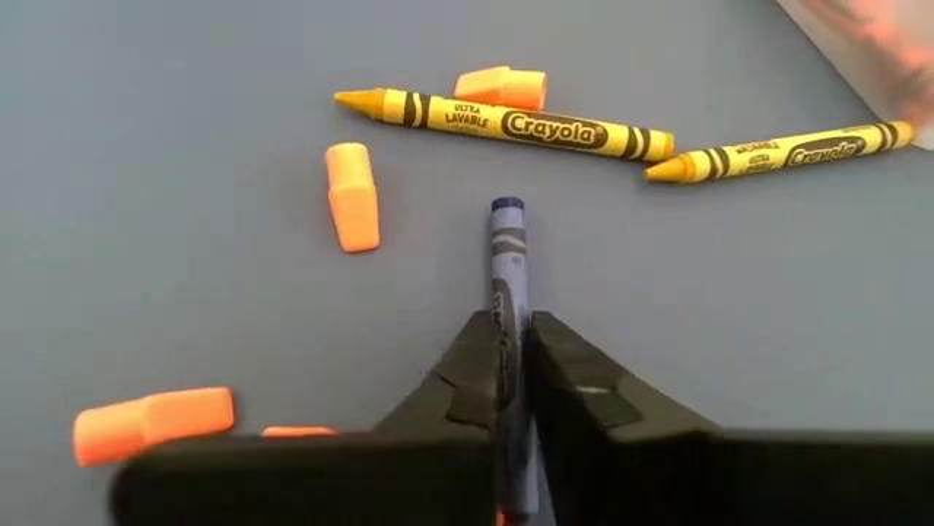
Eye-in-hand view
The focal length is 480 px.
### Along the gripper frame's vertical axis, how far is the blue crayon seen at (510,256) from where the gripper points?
Around 2.0 centimeters up, I think.

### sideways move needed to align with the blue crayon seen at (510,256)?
From here, 0.1 centimeters left.

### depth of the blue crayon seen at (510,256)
Close to 10.4 centimeters.

